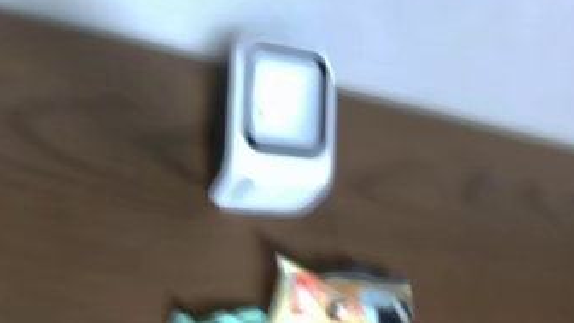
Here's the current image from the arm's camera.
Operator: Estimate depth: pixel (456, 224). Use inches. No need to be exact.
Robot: It's about 22 inches away.
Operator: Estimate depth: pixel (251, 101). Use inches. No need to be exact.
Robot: It's about 17 inches away.
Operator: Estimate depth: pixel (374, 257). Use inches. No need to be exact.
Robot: It's about 20 inches away.
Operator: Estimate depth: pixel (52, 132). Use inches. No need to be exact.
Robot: It's about 16 inches away.
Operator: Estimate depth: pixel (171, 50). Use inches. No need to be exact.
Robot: It's about 20 inches away.
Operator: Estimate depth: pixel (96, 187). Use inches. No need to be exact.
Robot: It's about 16 inches away.
